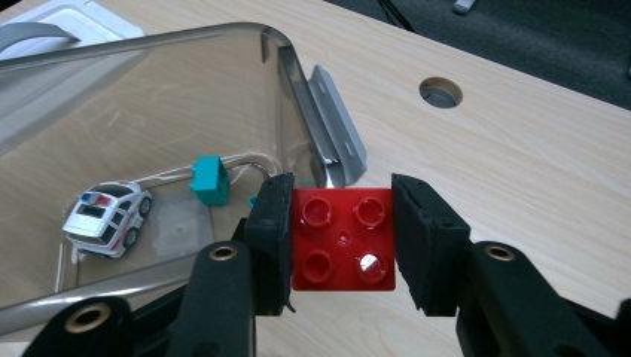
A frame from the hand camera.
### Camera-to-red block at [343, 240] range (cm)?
9.4 centimeters.

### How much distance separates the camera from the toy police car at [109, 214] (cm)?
24.2 centimeters.

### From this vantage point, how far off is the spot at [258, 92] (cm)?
26.0 centimeters.

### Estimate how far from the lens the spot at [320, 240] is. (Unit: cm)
9.4 centimeters.

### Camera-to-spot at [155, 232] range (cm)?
27.7 centimeters.

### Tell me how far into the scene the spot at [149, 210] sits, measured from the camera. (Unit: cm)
28.6 centimeters.

